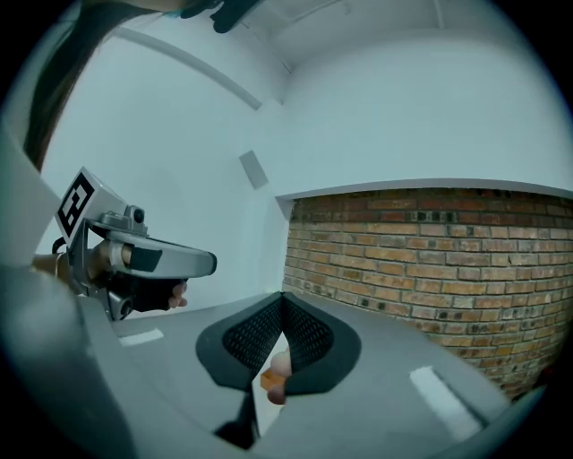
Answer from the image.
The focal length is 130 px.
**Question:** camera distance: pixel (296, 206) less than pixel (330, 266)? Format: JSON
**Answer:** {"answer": false}

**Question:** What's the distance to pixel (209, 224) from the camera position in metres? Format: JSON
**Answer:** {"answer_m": 0.664}

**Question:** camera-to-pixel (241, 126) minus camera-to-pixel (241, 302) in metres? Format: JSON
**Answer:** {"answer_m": 0.144}

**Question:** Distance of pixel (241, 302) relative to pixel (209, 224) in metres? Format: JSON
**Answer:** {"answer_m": 0.446}

